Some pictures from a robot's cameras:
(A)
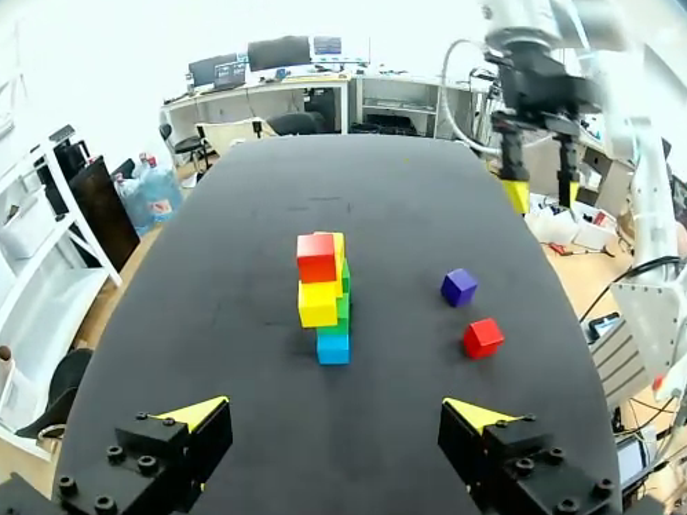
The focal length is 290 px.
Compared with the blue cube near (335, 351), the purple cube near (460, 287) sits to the right in the photo.
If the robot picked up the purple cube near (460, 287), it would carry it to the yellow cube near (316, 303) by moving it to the left in the frame.
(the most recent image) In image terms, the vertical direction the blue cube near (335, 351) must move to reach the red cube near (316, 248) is up.
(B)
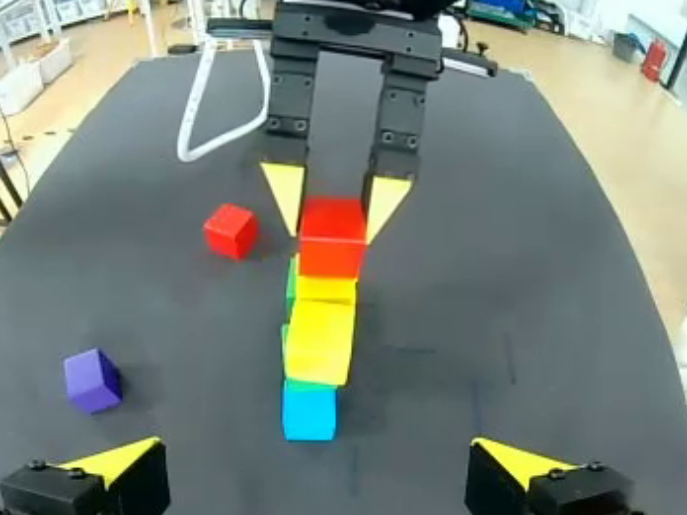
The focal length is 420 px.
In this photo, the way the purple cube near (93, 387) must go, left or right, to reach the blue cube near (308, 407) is right.
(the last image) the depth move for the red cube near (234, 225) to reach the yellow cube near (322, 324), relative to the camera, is closer
